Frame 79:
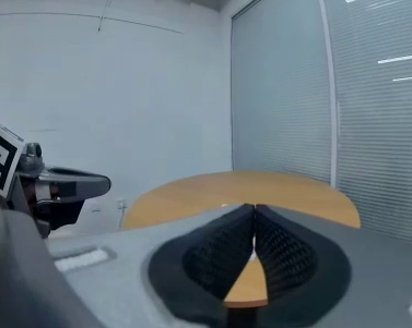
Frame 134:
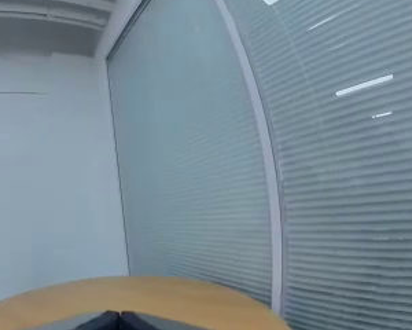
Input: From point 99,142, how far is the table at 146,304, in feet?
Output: About 4.9 feet
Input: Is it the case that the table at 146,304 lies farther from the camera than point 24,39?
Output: Nope
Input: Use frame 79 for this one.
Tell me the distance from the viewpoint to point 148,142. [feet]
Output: About 5.5 feet
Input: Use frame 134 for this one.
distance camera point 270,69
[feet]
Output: About 2.4 feet
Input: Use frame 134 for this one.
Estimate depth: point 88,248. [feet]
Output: About 4.3 feet
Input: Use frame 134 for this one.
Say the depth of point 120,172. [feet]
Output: About 4.8 feet
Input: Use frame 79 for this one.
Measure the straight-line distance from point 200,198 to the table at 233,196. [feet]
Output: About 0.5 feet
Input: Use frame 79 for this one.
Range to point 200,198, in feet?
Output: About 2.7 feet
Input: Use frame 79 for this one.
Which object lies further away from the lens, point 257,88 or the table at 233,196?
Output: Point 257,88
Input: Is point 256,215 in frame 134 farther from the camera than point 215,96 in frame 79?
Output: Nope
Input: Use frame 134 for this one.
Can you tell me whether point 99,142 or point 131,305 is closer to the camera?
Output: Point 131,305
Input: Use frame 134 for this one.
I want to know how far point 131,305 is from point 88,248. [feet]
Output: About 3.4 feet
